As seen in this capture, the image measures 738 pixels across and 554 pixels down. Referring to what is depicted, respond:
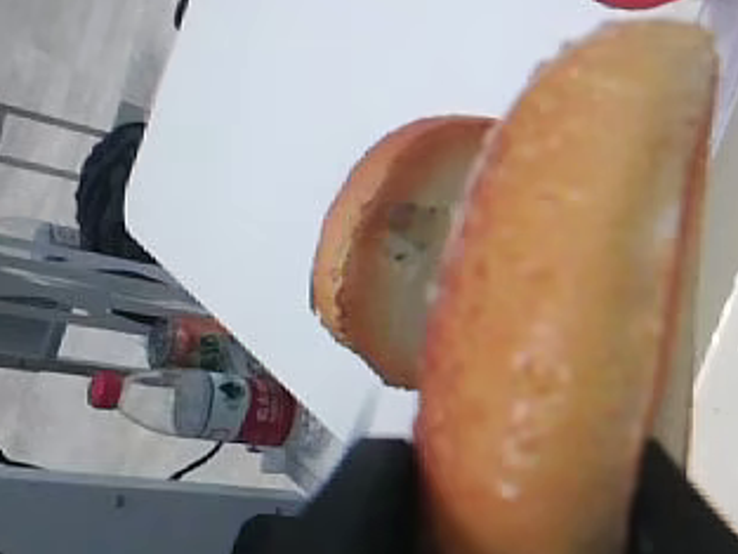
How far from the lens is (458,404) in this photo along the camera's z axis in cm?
10.7

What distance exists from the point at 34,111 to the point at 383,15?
2853 mm

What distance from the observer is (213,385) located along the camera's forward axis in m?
1.111

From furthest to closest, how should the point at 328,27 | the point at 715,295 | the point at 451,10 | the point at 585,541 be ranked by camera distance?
the point at 328,27 → the point at 451,10 → the point at 715,295 → the point at 585,541

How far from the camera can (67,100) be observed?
10.874ft

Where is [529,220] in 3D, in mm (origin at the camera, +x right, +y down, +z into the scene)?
(15, -5, 109)

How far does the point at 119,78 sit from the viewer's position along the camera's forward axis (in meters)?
3.074

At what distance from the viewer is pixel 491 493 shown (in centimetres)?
10.3

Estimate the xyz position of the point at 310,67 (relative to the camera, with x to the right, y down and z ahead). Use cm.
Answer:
(-2.9, -10.6, 59.0)

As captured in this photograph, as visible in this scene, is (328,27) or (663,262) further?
(328,27)

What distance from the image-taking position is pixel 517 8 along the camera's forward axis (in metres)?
0.465

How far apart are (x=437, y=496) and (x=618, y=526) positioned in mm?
18

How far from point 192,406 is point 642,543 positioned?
1.050 meters

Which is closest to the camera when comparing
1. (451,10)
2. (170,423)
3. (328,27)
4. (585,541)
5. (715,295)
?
(585,541)

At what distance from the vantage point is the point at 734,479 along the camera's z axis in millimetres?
336

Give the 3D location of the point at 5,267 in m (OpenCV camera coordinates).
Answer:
(-0.365, -0.010, 1.230)

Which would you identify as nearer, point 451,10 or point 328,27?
point 451,10

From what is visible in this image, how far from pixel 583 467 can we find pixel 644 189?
27 mm

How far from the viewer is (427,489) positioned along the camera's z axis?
0.363ft

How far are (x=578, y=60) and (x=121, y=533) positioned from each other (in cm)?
92.6

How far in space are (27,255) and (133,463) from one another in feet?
5.112

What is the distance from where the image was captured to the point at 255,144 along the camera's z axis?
62.1cm
